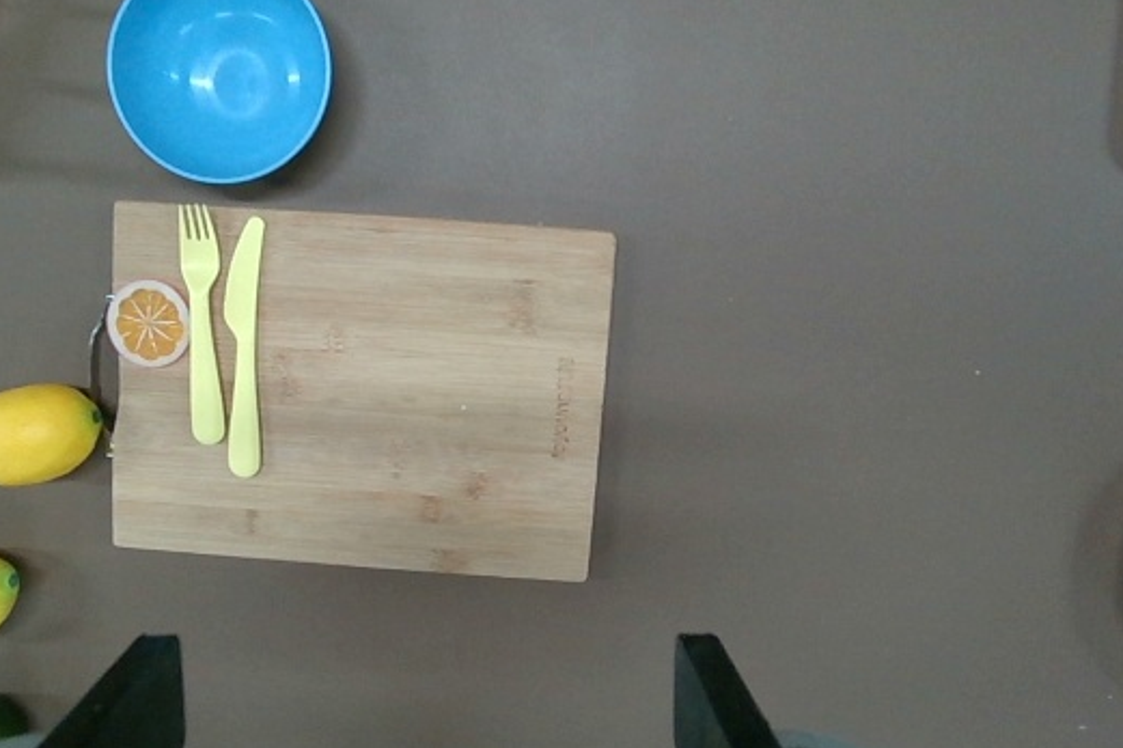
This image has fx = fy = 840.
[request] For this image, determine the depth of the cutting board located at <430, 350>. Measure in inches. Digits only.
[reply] 21.6
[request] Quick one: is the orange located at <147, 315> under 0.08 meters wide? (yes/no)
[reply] yes
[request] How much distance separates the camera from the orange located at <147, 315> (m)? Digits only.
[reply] 0.549
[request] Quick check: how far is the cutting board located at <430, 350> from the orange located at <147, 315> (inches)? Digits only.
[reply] 7.4
